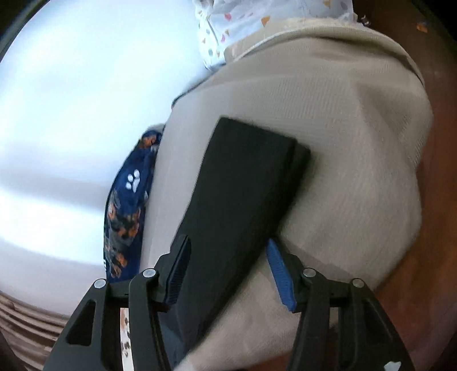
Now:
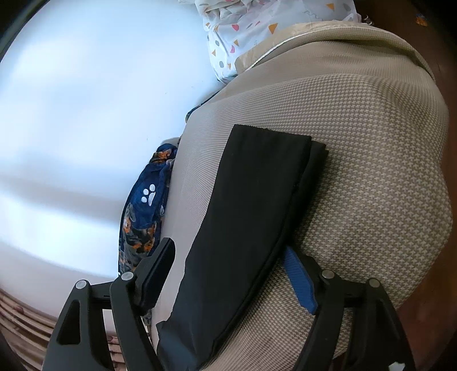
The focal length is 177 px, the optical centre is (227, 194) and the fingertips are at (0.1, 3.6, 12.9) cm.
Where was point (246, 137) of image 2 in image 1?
[231, 129]
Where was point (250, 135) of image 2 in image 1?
[236, 128]
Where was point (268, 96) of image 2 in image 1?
[254, 89]
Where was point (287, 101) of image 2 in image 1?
[273, 96]
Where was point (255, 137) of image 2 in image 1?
[240, 130]
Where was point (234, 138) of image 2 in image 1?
[220, 129]
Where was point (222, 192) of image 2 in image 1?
[208, 180]
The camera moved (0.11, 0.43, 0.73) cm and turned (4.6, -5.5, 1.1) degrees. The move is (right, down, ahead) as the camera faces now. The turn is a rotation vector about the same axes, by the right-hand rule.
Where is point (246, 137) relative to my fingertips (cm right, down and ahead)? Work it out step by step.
Same point in image 1: (231, 129)
Lens distortion: small
With the camera's turn undone = (231, 129) rotated by (-4.6, 5.5, -1.1) degrees = (247, 144)
Shift in y = 144 - 137 = 7 px, too small to triangulate
Depth by eye: about 16.5 cm
Right of the camera: about 1.8 cm
Down from the camera: about -5.5 cm
From the fingertips = (right, down, depth) - fingertips = (1.8, -5.5, 16.5) - (0.1, 3.6, 12.9) = (1.7, -9.1, 3.6) cm
Is that point where the fingertips would close? no
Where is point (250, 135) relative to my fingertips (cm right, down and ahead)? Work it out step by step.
Same point in image 1: (236, 128)
Lens distortion: small
With the camera's turn undone = (236, 128) rotated by (-4.6, 5.5, -1.1) degrees = (252, 143)
Shift in y = 143 - 135 = 8 px, too small to triangulate
Depth by eye: about 16.0 cm
Right of the camera: about 2.2 cm
Down from the camera: about -5.5 cm
From the fingertips = (right, down, depth) - fingertips = (2.2, -5.5, 16.0) - (0.1, 3.6, 12.9) = (2.1, -9.1, 3.1) cm
Is that point where the fingertips would close? no
